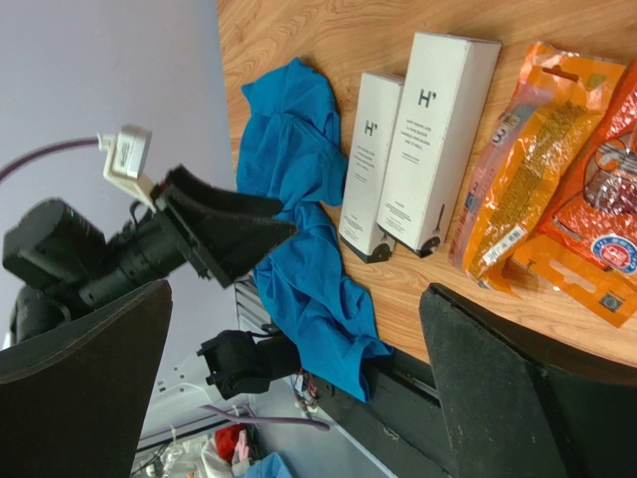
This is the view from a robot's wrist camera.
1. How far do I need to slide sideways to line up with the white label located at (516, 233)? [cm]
Right by 14.6 centimeters.
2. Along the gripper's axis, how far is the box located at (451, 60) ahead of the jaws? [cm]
20.5 centimeters.
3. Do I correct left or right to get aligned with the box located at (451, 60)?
Right.
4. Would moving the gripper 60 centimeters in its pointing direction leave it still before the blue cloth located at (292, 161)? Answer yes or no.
No.
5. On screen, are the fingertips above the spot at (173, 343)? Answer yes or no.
Yes.
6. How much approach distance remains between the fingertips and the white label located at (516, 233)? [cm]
9.9 centimeters.
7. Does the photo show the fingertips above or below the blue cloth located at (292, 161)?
Below.
